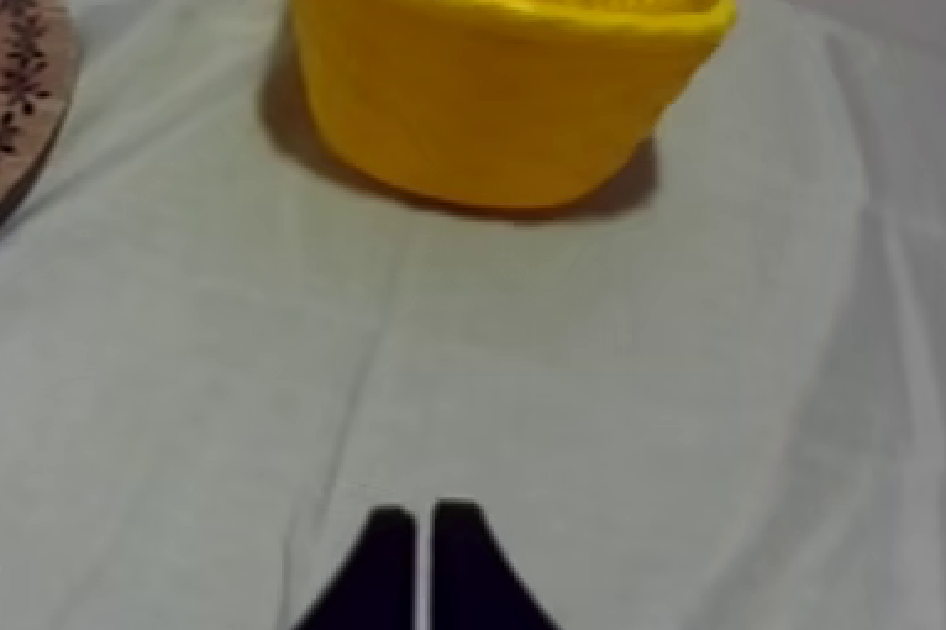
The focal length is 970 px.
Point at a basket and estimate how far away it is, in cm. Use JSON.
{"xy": [490, 58], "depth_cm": 32.1}
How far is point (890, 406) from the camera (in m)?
0.372
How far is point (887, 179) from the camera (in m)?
0.487
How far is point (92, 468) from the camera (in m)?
0.277
